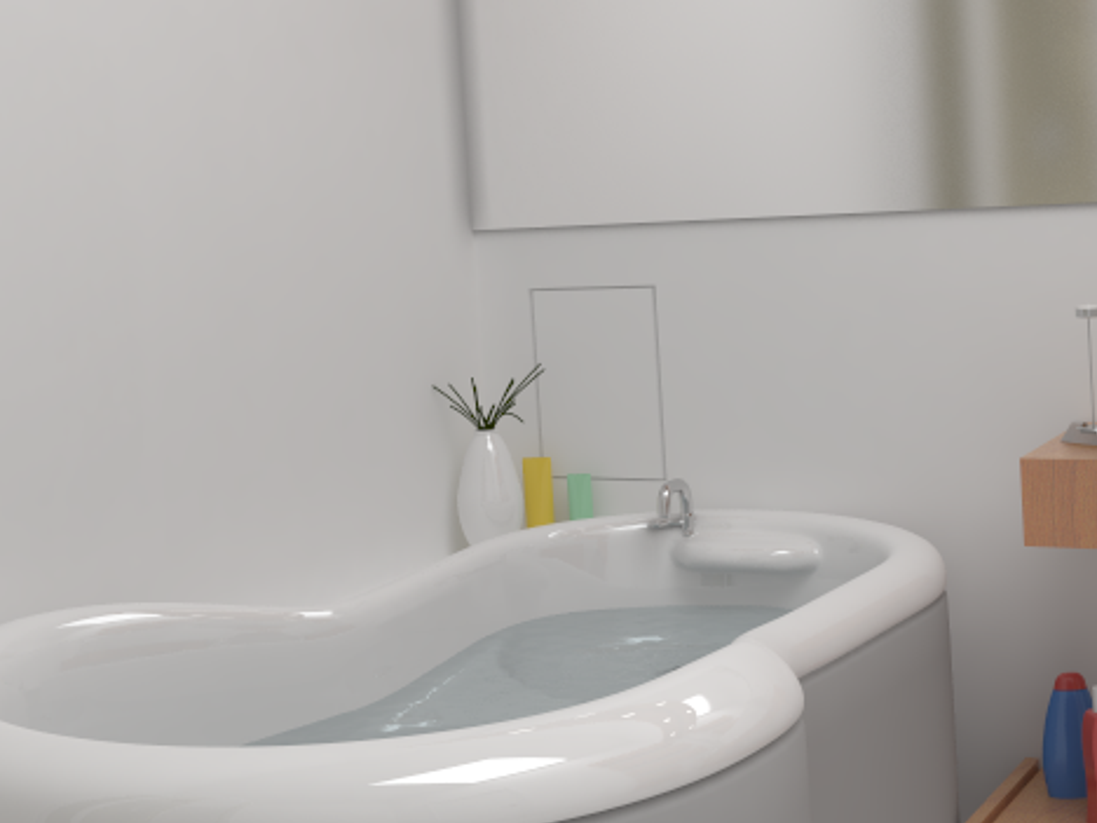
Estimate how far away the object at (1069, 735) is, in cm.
308.3
